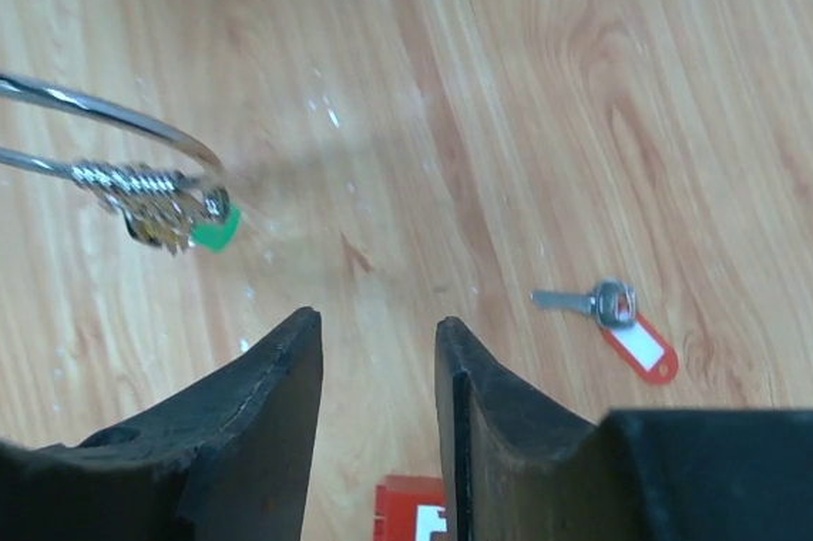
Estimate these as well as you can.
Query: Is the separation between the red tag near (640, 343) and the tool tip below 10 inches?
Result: yes
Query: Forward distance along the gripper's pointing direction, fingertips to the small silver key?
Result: 3.8 inches
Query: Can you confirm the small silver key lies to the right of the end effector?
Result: yes
